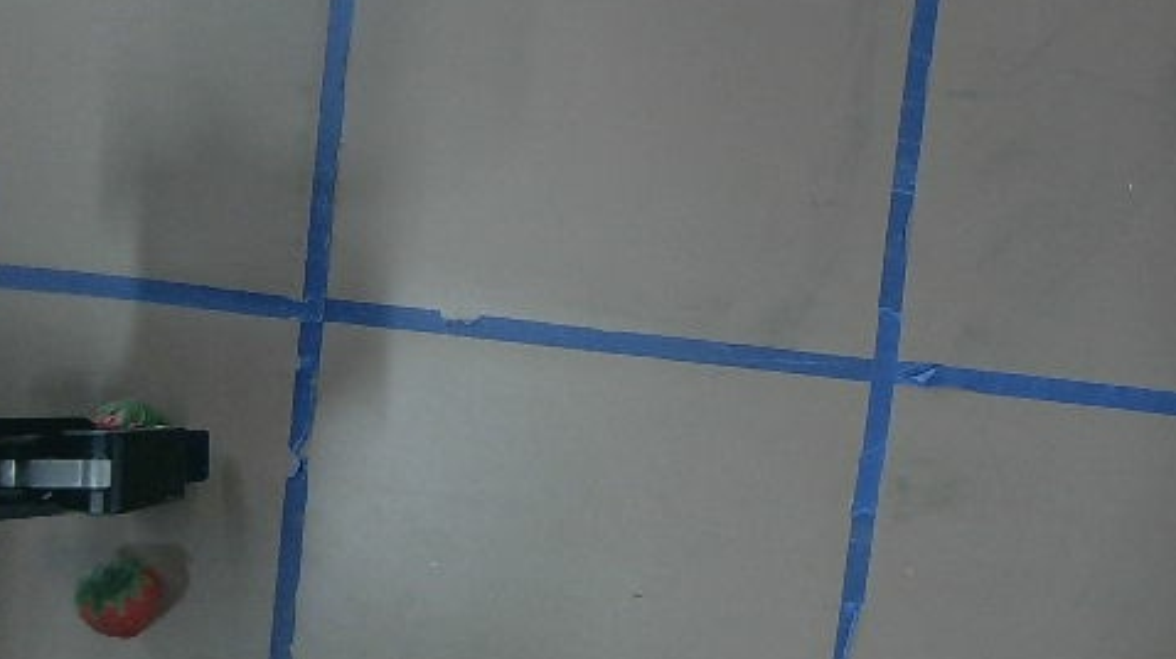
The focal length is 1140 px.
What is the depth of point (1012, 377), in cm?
48.4
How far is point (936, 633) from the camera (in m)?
0.493
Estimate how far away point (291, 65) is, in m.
0.476
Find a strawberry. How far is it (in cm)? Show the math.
Position in the image: (121, 591)
Edge pixels: (95, 571), (149, 625)
Size in the image = √((149 - 95)² + (625 - 571)²) = 76 px
True size ≈ 3.1 cm
Distance from the camera = focal length · true size / size in the image = 1140 · 3.1 / 76 = 46.5 cm
